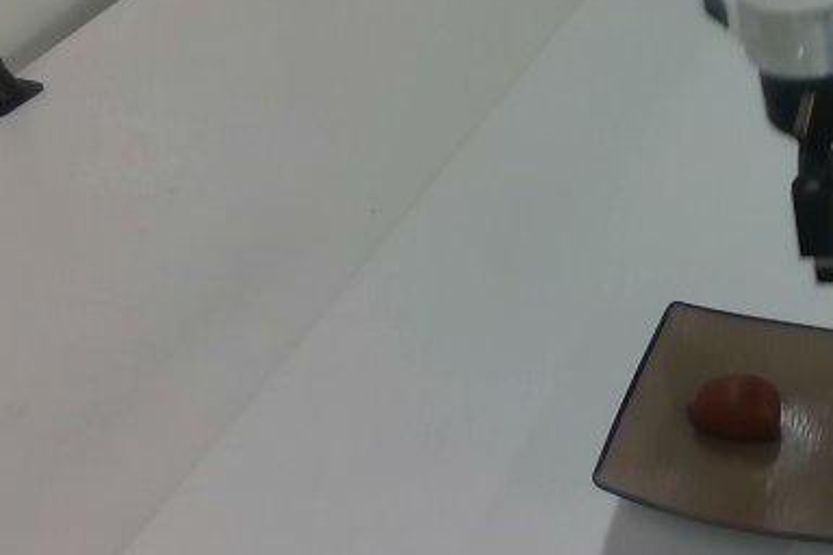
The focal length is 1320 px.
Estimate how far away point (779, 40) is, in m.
0.79
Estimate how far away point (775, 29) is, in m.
0.79
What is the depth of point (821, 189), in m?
0.83
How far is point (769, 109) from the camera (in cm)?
85.4
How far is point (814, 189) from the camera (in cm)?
83.2
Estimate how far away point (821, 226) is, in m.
0.84
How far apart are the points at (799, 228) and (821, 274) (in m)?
0.06
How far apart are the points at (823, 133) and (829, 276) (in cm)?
11.0
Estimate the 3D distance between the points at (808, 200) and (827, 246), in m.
0.04
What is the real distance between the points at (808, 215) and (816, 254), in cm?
3.0
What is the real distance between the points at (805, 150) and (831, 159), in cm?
1.8
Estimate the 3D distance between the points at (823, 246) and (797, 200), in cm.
4.1
